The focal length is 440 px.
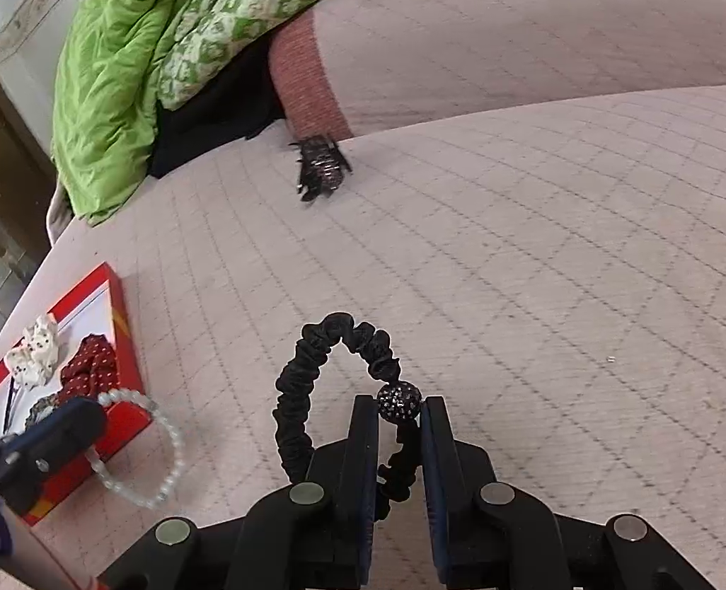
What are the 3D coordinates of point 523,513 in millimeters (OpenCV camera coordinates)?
(28, 40, 68)

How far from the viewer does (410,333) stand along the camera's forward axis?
0.258m

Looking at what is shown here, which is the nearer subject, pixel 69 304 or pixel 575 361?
pixel 575 361

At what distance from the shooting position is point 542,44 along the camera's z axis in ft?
1.260

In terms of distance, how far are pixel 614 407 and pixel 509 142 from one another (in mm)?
268

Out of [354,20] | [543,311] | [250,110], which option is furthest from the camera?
[250,110]

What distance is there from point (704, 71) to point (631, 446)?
1.473 ft

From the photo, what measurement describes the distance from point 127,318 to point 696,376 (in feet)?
1.526

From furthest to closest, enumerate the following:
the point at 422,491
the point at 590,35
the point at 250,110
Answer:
the point at 250,110, the point at 590,35, the point at 422,491

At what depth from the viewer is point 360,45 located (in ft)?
1.463

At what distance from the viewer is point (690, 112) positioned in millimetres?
303

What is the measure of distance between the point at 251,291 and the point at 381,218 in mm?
120

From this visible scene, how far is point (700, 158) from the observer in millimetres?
258

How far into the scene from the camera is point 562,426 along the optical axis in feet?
0.605

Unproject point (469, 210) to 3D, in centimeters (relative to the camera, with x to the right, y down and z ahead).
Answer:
(7.9, -6.3, 31.4)

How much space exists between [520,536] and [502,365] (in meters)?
0.165

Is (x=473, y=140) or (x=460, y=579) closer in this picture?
(x=460, y=579)

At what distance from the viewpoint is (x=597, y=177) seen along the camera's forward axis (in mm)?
288

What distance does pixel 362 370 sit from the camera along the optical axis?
25.2cm

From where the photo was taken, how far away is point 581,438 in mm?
176

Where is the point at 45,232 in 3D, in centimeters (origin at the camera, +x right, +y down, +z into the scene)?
(-88.8, -17.2, 96.4)

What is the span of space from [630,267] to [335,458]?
220 millimetres

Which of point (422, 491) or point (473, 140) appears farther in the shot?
point (473, 140)
